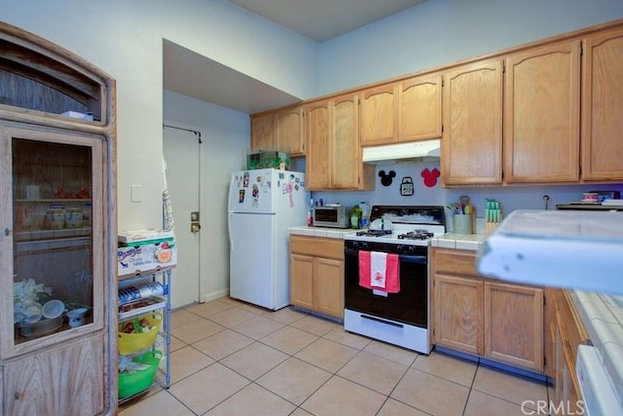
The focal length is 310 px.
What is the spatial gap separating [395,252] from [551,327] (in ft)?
3.49

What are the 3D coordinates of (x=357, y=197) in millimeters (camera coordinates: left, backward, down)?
(-521, -3516, -123)

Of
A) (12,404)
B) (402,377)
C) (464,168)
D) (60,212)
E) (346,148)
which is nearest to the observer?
(12,404)

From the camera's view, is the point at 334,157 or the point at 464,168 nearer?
the point at 464,168

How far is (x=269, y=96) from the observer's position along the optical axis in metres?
3.38

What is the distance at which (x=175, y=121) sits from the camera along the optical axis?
330 cm

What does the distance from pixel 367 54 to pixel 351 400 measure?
10.8 ft

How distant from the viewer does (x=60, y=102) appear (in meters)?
1.81

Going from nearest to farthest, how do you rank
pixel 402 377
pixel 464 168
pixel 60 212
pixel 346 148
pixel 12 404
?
1. pixel 12 404
2. pixel 60 212
3. pixel 402 377
4. pixel 464 168
5. pixel 346 148

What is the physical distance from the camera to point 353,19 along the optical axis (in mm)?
3266

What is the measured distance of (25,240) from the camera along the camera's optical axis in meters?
1.56

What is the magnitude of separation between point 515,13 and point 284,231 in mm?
2880

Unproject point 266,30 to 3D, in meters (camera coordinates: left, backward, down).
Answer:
(0.44, -3.05, -1.75)

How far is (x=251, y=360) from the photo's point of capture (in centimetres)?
235

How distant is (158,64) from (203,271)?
2.28 meters

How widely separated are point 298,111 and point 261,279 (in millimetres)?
1946

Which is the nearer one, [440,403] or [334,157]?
[440,403]

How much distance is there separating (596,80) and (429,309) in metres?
1.94

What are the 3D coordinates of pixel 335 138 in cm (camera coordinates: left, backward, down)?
(-26, -329, -74)

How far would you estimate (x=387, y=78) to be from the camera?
3.26 metres

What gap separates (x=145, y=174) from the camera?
6.86 ft

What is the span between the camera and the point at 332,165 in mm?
3312

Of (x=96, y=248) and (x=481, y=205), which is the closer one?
(x=96, y=248)
